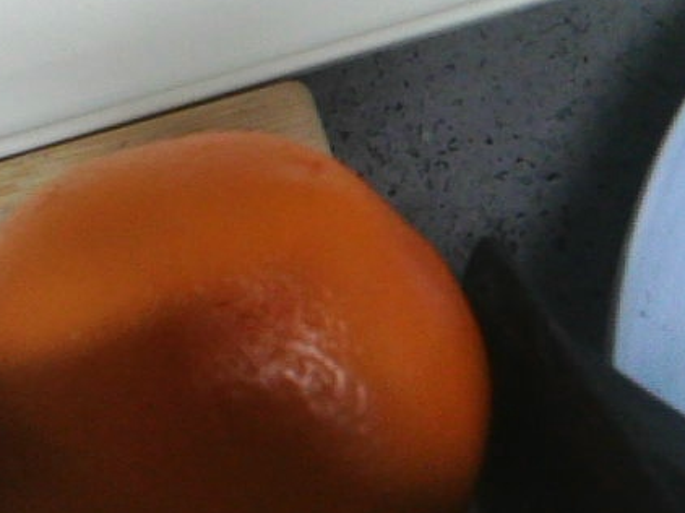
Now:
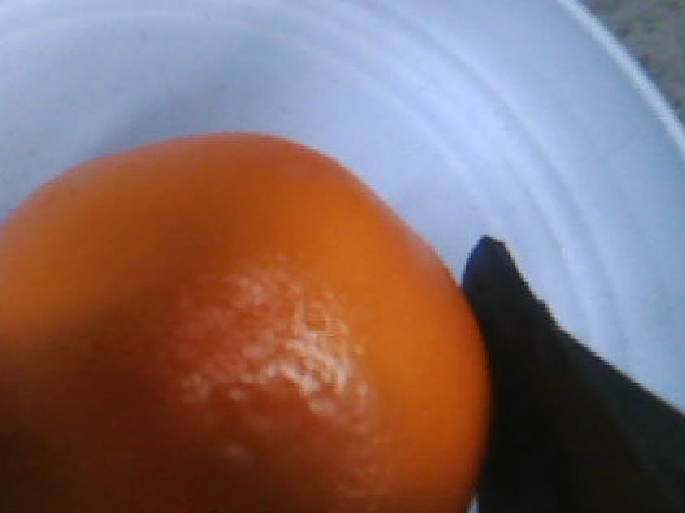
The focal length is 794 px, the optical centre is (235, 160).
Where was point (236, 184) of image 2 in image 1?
moved
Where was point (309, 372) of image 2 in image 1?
moved
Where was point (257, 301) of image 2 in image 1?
moved
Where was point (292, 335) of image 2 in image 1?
moved
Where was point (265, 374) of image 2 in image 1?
moved
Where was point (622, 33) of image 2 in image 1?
out of view
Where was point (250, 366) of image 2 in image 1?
moved
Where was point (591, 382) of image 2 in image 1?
on the gripper
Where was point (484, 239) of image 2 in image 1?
on the gripper
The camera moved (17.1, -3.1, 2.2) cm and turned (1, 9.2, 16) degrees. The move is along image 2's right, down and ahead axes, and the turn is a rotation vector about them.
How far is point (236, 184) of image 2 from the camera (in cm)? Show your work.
In image 1: it moved, so can't triangulate
Depth by eye ≈ 9.2 cm
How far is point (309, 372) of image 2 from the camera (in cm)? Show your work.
In image 1: it moved, so can't triangulate
Depth by eye ≈ 8.1 cm
